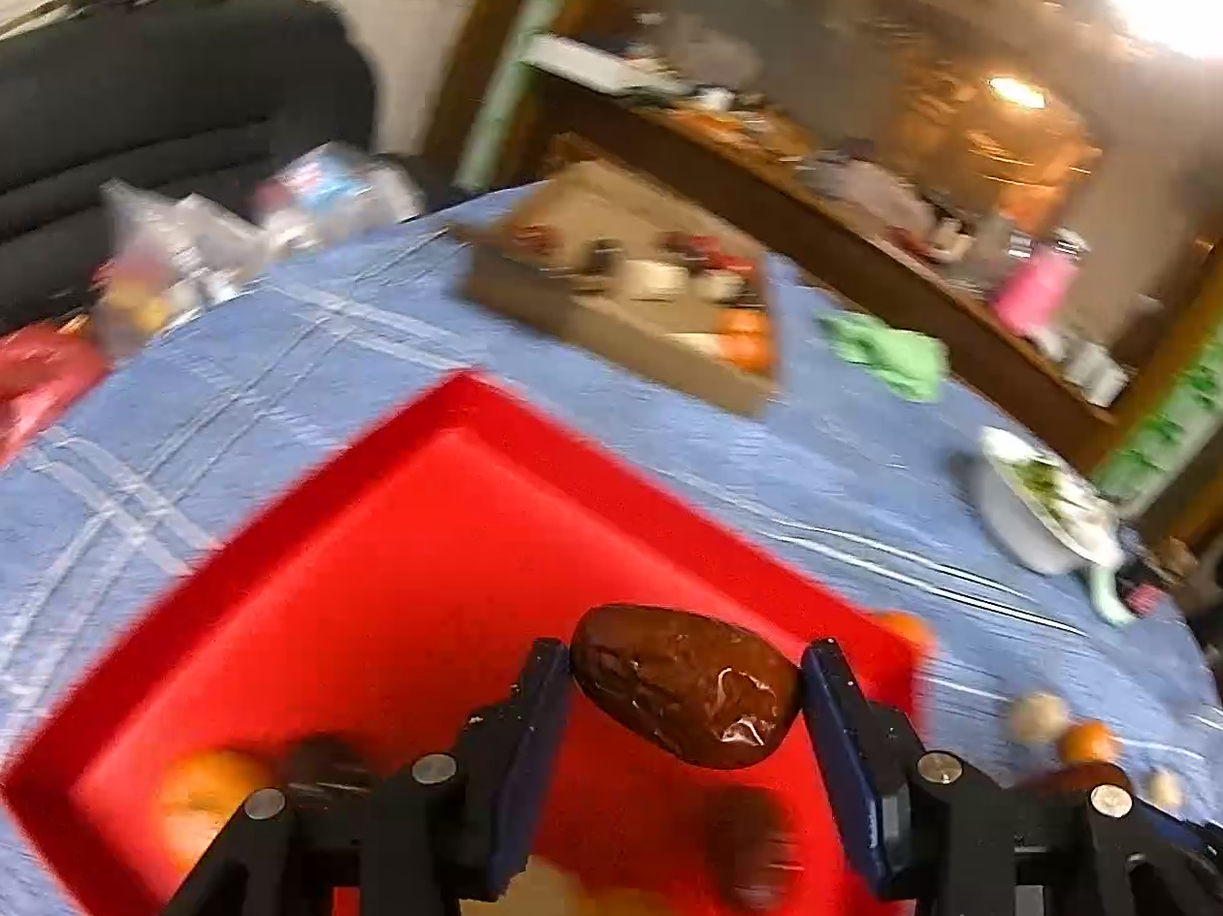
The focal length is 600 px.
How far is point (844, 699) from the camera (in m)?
0.098
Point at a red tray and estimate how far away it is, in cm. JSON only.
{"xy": [457, 465], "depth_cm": 23.5}
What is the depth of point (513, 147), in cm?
100.5
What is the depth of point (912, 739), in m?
0.086
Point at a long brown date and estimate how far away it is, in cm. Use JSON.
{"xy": [687, 685], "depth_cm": 10.8}
